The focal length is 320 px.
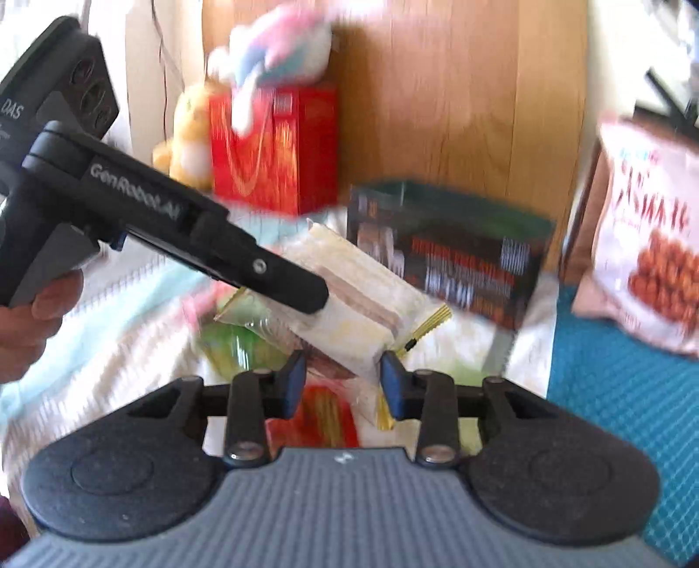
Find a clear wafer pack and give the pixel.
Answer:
(358,302)

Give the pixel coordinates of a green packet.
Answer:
(245, 345)

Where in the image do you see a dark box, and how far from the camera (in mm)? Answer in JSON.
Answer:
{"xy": [450, 258], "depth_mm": 274}

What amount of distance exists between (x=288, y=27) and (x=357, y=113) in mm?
170

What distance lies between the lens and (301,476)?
0.165ft

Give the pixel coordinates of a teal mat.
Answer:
(621, 393)

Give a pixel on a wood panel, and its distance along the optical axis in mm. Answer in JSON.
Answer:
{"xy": [459, 88], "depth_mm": 341}

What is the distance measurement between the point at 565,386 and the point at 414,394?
0.600ft

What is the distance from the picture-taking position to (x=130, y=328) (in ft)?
0.800

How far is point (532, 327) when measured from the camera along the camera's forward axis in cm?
25.3

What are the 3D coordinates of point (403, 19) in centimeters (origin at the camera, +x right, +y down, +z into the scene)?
(8.4, -35.5, 33.1)

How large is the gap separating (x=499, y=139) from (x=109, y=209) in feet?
1.343

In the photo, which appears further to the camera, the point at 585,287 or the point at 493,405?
the point at 585,287

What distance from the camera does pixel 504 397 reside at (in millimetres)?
76

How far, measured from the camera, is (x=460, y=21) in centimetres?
29.1

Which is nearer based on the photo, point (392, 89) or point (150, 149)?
point (392, 89)

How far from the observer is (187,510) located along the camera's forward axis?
0.038 metres

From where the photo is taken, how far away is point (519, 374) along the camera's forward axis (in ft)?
0.676

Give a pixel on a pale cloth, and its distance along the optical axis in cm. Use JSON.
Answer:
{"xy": [131, 302], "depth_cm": 28.2}

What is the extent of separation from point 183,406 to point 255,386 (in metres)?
0.021

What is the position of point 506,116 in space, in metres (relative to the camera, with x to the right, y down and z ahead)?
(0.201, -0.200, 0.324)

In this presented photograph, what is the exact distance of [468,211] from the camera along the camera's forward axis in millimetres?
351

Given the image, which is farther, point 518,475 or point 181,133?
point 181,133
